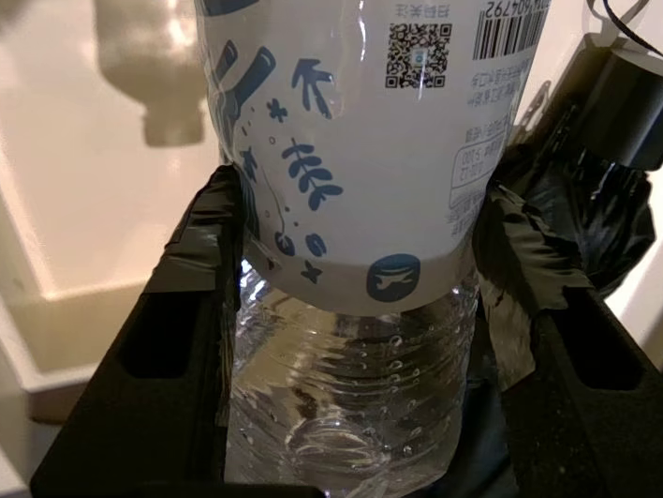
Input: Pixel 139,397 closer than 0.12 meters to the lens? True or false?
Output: True.
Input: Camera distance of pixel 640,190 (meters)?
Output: 0.261 meters.
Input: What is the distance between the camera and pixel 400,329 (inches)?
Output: 5.2 inches.
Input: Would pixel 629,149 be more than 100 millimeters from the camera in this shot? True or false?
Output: True.
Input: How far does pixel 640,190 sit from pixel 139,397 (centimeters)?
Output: 24.4 centimeters.
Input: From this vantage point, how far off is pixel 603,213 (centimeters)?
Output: 26.2 centimeters.
